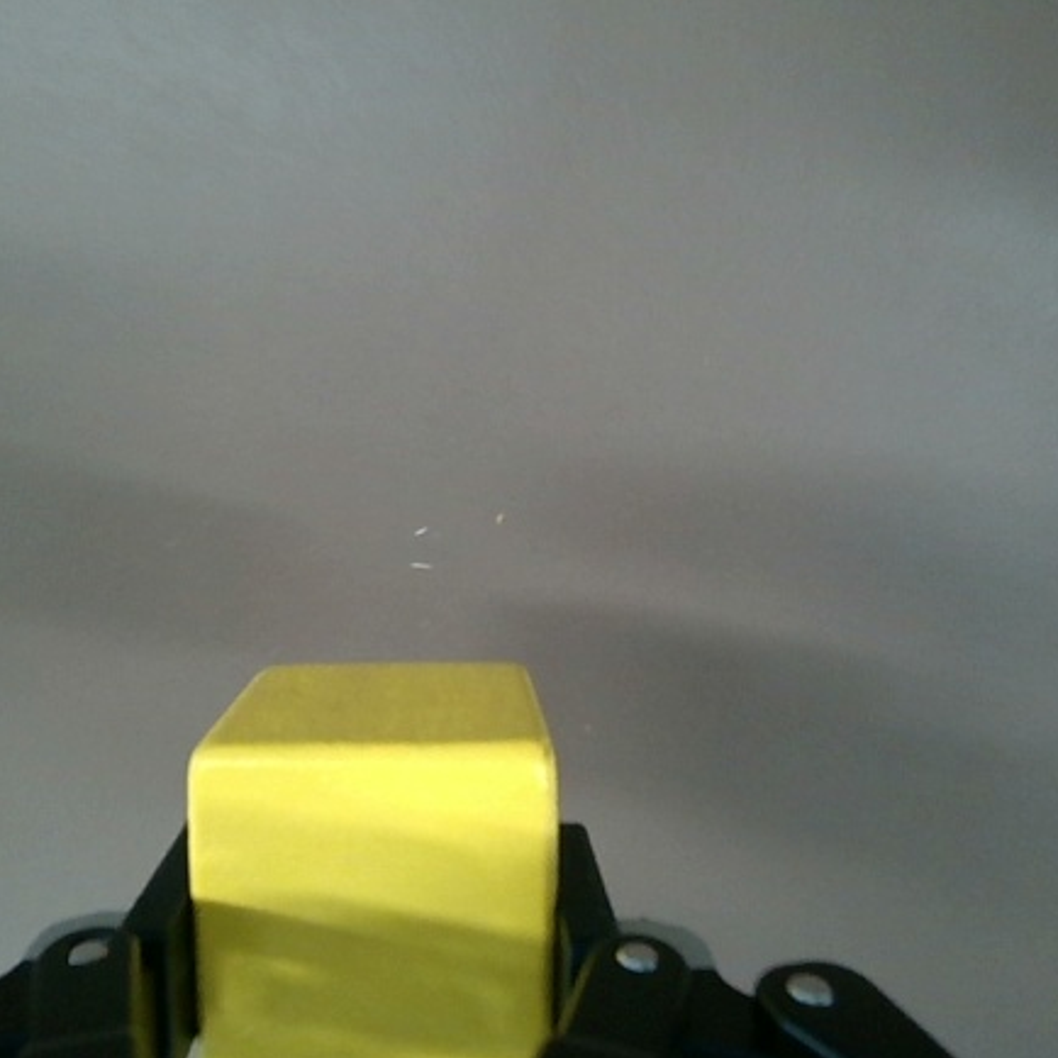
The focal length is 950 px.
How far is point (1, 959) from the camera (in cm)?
38.7
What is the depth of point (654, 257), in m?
0.290
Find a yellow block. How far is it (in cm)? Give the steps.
Pixel: (369, 800)
Edges: (191, 877), (554, 877)
Apparent span = 554 - 191 = 363 px
Physical span ≈ 4.8 cm
Distance = focal length × physical span / apparent span = 950 × 4.8 / 363 = 12.6 cm
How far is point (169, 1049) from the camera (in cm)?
12.7
